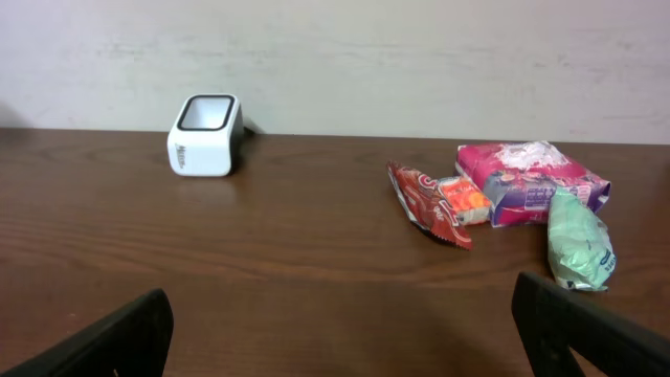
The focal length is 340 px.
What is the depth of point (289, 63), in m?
0.546
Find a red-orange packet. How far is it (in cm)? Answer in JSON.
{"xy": [431, 214], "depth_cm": 36.2}
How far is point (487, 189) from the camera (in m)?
0.390
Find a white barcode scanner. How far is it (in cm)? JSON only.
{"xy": [205, 136], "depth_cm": 45.4}
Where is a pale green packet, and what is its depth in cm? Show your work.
Pixel: (582, 260)
Endpoints: (549, 238), (608, 238)
Apparent size = 608 - 549 = 59 px
True size ≈ 5.1 cm
Distance from the camera = focal length × true size / apparent size = 340 × 5.1 / 59 = 29.4 cm
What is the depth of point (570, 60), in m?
0.518
